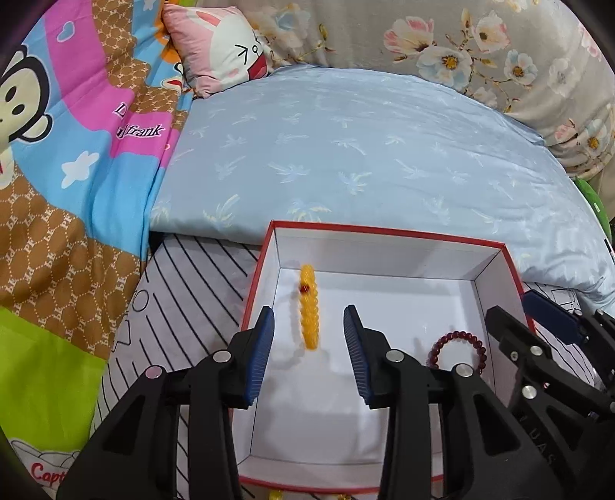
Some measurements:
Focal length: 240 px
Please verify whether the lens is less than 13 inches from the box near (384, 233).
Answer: yes
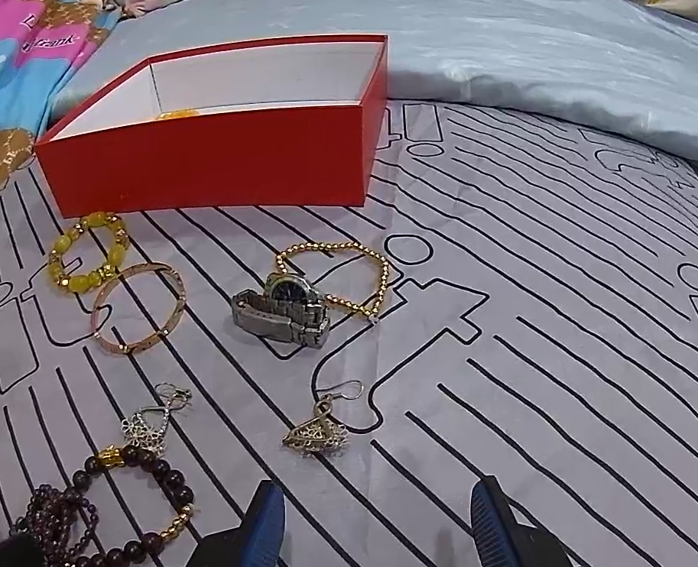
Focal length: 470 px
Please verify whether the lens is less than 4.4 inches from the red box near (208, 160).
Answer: no
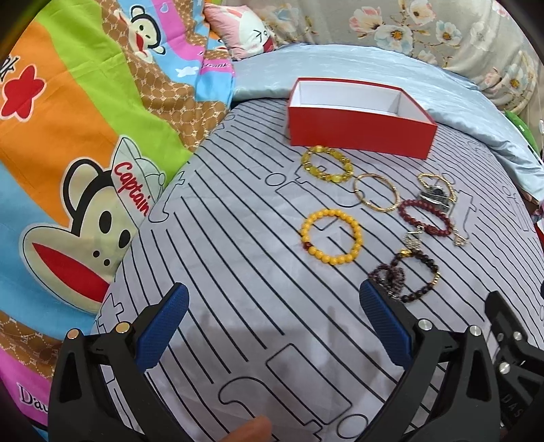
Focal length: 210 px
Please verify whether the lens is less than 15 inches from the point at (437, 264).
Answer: yes
